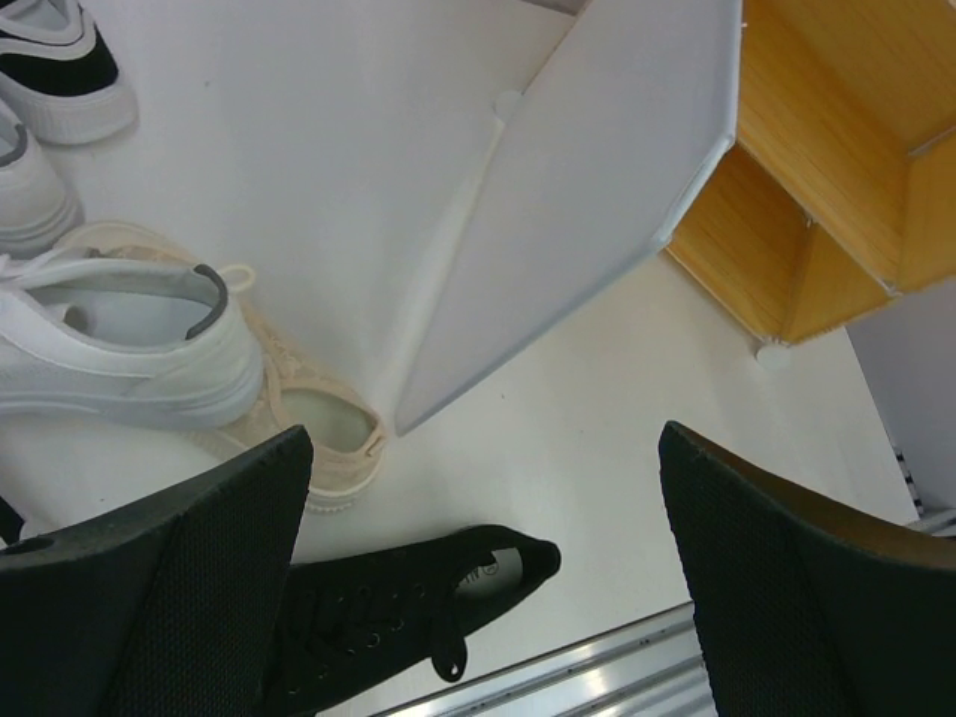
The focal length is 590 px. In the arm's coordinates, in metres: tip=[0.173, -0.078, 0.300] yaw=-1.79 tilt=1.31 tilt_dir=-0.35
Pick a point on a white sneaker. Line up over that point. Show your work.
White sneaker: at (117, 339)
Where the gripper would land: (293, 543)
Offset right in the picture ≈ -0.114 m
Offset up in the picture ≈ 0.082 m
Picture right, in the arm's axes = (cos(yaw), sin(yaw)) = (cos(-1.79), sin(-1.79)) = (-0.217, -0.976)
Picture up, in the arm's axes = (-sin(yaw), cos(yaw)) = (0.976, -0.217)
Move = offset right · picture right + offset up · picture up = -0.114 · (-0.217, -0.976) + 0.082 · (0.976, -0.217) = (0.105, 0.093) m
Goal = tip + move = (0.173, -0.078) + (0.105, 0.093) = (0.278, 0.015) m
Length of the move = √(0.105² + 0.093²) = 0.140 m
Lined up to begin with (within 0.02 m)? 0.140 ≥ 0.02, so no
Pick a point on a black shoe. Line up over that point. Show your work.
Black shoe: at (366, 616)
Where the gripper would land: (293, 543)
Offset right in the picture ≈ 0.040 m
Offset up in the picture ≈ -0.044 m
Picture right, in the arm's axes = (cos(yaw), sin(yaw)) = (cos(-1.79), sin(-1.79)) = (-0.217, -0.976)
Picture up, in the arm's axes = (-sin(yaw), cos(yaw)) = (0.976, -0.217)
Move = offset right · picture right + offset up · picture up = 0.040 · (-0.217, -0.976) + (-0.044) · (0.976, -0.217) = (-0.052, -0.029) m
Goal = tip + move = (0.173, -0.078) + (-0.052, -0.029) = (0.121, -0.107) m
Length of the move = √((-0.052)² + (-0.029)²) = 0.060 m
Lined up to begin with (within 0.02 m)? 0.060 ≥ 0.02, so no
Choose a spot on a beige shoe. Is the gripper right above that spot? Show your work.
Beige shoe: at (300, 392)
Where the gripper would land: (293, 543)
Offset right in the picture ≈ -0.015 m
Offset up in the picture ≈ 0.086 m
Picture right, in the arm's axes = (cos(yaw), sin(yaw)) = (cos(-1.79), sin(-1.79)) = (-0.217, -0.976)
Picture up, in the arm's axes = (-sin(yaw), cos(yaw)) = (0.976, -0.217)
Move = offset right · picture right + offset up · picture up = -0.015 · (-0.217, -0.976) + 0.086 · (0.976, -0.217) = (0.087, -0.004) m
Goal = tip + move = (0.173, -0.078) + (0.087, -0.004) = (0.260, -0.082) m
Length of the move = √(0.087² + (-0.004)²) = 0.087 m
Lined up (within 0.02 m)? 0.087 ≥ 0.02, so no
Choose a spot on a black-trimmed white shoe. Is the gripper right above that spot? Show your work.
Black-trimmed white shoe: at (64, 85)
Where the gripper would land: (293, 543)
Offset right in the picture ≈ -0.187 m
Offset up in the picture ≈ 0.270 m
Picture right, in the arm's axes = (cos(yaw), sin(yaw)) = (cos(-1.79), sin(-1.79)) = (-0.217, -0.976)
Picture up, in the arm's axes = (-sin(yaw), cos(yaw)) = (0.976, -0.217)
Move = offset right · picture right + offset up · picture up = -0.187 · (-0.217, -0.976) + 0.270 · (0.976, -0.217) = (0.304, 0.124) m
Goal = tip + move = (0.173, -0.078) + (0.304, 0.124) = (0.477, 0.046) m
Length of the move = √(0.304² + 0.124²) = 0.328 m
Lined up (within 0.02 m)? 0.328 ≥ 0.02, so no
